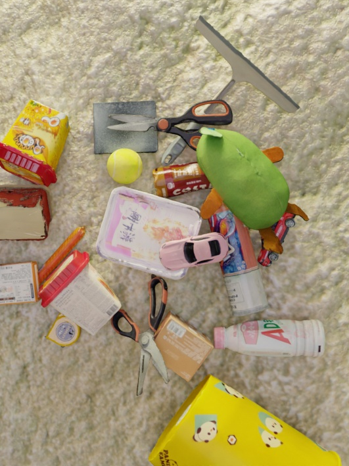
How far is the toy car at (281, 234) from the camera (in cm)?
110.9
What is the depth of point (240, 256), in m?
1.06
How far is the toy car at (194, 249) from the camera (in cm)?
106.2
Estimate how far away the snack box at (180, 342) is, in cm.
109.2
